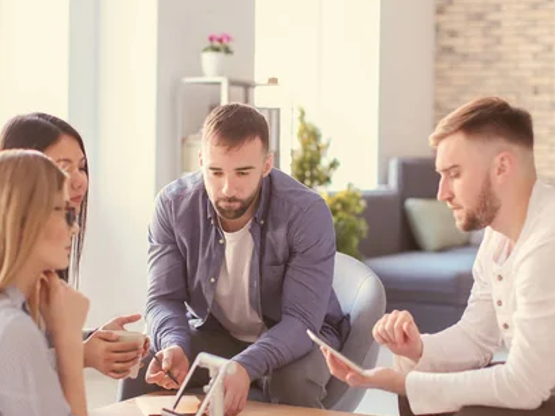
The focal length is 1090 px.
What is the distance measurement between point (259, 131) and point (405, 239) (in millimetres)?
5007

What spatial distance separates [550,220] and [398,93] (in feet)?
21.6

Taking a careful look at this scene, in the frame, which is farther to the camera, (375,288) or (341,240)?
(341,240)

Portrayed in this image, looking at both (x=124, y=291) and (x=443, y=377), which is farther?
(x=124, y=291)

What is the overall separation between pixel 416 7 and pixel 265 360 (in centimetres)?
656

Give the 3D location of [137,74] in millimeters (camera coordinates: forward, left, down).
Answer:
(5700, 736, -700)

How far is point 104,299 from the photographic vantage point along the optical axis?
5.81m

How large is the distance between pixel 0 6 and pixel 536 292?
4.04m

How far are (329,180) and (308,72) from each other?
6.01 ft

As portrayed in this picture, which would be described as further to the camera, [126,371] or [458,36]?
[458,36]

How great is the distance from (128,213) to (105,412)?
10.5 feet

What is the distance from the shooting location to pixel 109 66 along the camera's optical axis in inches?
226

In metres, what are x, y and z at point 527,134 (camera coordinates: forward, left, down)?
(2.41, -0.55, -0.16)

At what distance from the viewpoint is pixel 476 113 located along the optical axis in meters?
2.39

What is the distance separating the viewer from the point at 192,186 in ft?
10.9

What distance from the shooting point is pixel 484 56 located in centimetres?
916

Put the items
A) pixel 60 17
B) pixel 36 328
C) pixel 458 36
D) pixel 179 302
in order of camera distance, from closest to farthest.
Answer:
pixel 36 328
pixel 179 302
pixel 60 17
pixel 458 36

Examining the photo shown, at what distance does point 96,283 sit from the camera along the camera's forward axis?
5778 mm

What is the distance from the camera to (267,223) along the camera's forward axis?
10.6 ft

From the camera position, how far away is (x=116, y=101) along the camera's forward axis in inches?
226

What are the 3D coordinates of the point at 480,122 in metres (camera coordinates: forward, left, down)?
(2.40, -0.44, -0.19)

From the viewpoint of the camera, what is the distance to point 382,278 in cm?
697

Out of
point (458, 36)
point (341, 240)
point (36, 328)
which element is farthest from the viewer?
point (458, 36)
